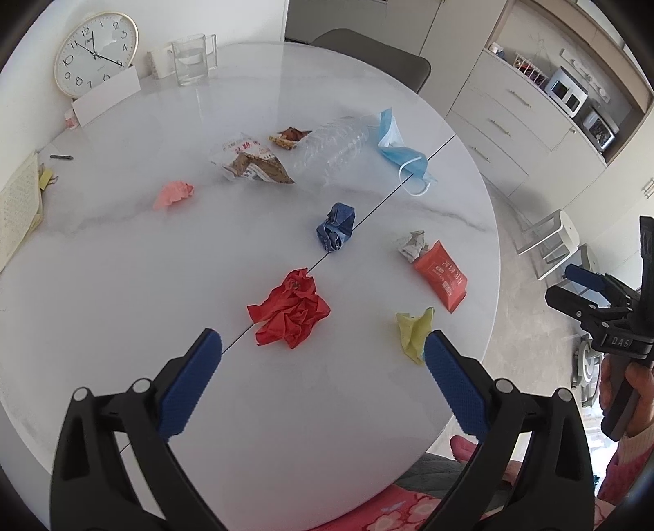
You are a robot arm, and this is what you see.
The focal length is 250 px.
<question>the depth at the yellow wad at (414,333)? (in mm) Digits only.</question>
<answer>247</answer>
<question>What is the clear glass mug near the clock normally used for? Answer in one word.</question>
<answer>Drinking</answer>
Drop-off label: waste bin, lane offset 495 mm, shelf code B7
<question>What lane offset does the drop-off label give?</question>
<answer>495 mm</answer>
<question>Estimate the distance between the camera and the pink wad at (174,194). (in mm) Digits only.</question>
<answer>270</answer>
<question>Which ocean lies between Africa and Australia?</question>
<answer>The Indian Ocean</answer>
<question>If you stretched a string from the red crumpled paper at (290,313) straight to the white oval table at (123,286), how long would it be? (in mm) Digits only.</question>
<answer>212</answer>
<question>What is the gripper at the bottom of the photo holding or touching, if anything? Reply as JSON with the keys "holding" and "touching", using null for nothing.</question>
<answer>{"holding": null, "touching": null}</answer>
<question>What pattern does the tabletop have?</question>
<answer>It is white with faint grey marble-like veins.</answer>
